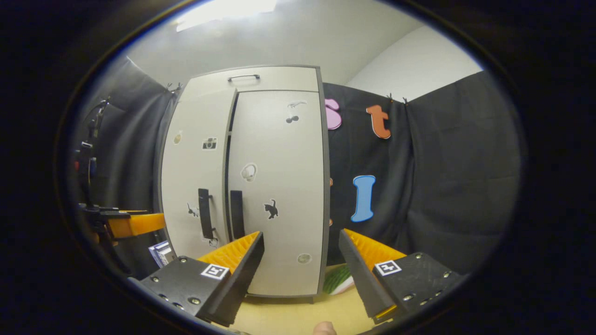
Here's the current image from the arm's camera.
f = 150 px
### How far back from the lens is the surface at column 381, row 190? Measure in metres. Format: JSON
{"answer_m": 0.857}

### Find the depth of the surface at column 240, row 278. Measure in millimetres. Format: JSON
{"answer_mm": 70}

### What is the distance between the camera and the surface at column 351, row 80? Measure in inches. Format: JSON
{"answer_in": 71.1}

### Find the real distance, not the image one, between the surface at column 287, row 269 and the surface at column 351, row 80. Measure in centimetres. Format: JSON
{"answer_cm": 255.9}

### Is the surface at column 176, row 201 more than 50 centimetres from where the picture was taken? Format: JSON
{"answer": false}

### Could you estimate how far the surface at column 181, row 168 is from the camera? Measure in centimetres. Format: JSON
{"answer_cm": 31.9}

